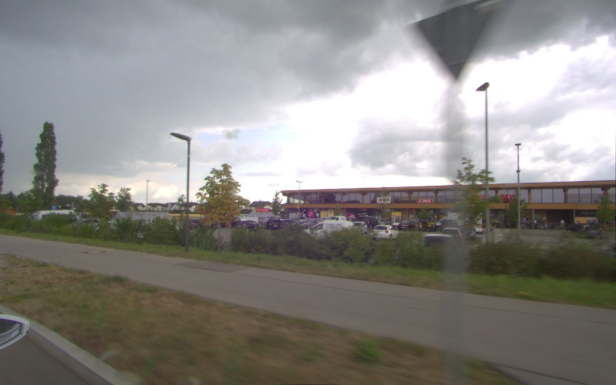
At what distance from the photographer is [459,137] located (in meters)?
1.88

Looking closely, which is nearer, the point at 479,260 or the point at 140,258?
the point at 479,260

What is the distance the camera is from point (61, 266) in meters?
7.90

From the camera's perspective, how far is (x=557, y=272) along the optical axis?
342 inches

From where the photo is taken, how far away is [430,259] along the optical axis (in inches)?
397

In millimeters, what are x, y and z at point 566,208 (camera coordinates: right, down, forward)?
(41601, 1611, 50766)

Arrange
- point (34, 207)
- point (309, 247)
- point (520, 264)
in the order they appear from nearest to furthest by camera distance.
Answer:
point (520, 264) < point (309, 247) < point (34, 207)

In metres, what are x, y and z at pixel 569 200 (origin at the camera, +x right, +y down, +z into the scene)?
(47.55, 0.27, 57.33)

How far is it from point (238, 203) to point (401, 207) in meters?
51.9

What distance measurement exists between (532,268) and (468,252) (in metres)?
1.83

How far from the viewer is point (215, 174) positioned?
18.7 metres

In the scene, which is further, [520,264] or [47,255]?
[47,255]

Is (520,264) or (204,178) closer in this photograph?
(520,264)

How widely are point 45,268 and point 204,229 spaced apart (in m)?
10.7

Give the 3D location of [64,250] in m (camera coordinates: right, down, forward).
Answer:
(-9.38, 1.91, 12.13)

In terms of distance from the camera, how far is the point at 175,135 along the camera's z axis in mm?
10764

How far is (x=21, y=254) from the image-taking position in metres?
10.6

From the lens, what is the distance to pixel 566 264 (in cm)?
862

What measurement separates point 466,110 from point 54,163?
240 feet

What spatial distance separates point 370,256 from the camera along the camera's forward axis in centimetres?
1267

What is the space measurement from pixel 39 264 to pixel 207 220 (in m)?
9.87

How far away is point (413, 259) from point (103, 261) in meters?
9.64

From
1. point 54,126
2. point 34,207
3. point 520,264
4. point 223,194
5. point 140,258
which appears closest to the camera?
point 520,264
